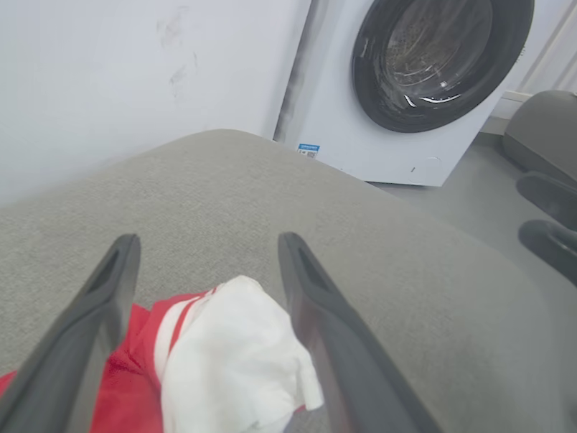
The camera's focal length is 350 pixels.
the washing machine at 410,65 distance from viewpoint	113.3 centimetres
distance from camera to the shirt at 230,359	17.2 centimetres
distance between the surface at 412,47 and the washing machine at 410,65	5.2 centimetres
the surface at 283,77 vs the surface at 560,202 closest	The surface at 560,202
